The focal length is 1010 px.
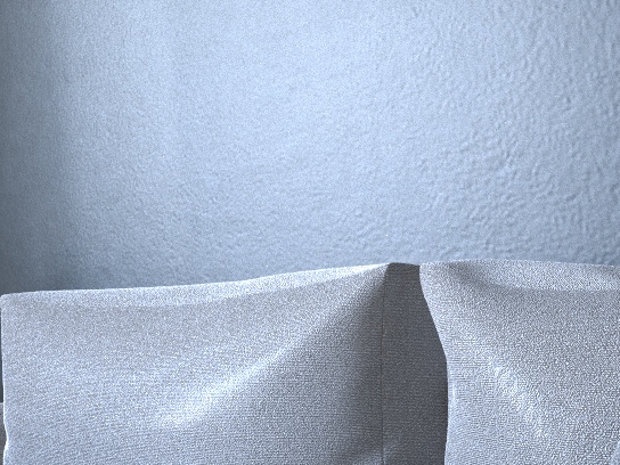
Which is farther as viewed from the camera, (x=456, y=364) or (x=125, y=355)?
(x=125, y=355)

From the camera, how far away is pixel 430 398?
116 cm

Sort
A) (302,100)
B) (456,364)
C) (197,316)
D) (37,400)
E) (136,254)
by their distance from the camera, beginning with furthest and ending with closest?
(136,254)
(302,100)
(37,400)
(197,316)
(456,364)

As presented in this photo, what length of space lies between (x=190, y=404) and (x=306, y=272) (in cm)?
22

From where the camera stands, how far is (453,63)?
1.43m

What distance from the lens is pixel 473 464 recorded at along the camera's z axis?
3.27ft

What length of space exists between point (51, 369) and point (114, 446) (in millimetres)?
208

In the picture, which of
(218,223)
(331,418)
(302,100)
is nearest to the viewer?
(331,418)

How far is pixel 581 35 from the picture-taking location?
129 cm

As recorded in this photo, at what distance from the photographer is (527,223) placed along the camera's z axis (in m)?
1.36

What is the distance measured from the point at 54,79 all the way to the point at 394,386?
1.24 metres

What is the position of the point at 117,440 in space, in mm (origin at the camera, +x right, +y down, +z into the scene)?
(-254, 275, 1342)

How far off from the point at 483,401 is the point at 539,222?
439 mm

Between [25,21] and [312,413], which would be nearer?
[312,413]

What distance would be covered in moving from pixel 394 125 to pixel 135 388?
536 mm

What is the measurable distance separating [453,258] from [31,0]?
1.19m

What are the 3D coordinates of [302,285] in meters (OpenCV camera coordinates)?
(-0.01, 0.07, 1.25)

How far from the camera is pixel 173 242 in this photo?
73.6 inches

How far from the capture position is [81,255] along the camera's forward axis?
2074 mm

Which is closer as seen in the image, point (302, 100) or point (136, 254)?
point (302, 100)

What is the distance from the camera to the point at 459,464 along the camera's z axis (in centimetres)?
103

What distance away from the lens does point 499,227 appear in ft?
4.56

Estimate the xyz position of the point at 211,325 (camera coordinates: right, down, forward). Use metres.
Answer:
(-0.13, 0.12, 1.31)
